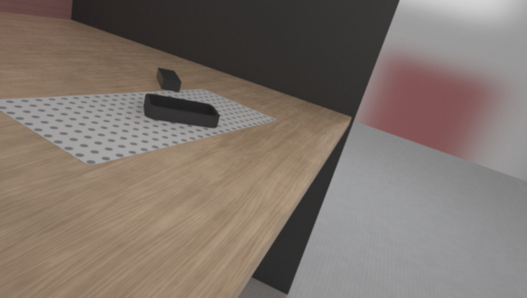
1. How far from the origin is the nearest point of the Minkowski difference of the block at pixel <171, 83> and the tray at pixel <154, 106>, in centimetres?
13.6 cm.
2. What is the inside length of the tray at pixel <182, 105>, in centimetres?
12.2 cm.
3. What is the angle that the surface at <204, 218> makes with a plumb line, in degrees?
90°.
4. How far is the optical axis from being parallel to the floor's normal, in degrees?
71°.
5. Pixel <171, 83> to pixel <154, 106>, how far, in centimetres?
22.6 cm.
